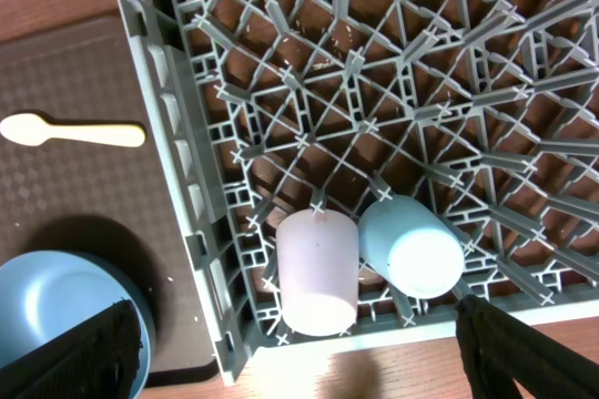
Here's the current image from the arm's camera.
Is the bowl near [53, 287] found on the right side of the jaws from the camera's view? no
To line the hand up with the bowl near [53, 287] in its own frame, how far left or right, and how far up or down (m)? 0.281 meters to the left; 0.201 meters down
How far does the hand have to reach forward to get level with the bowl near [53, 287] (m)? about 0.266 meters
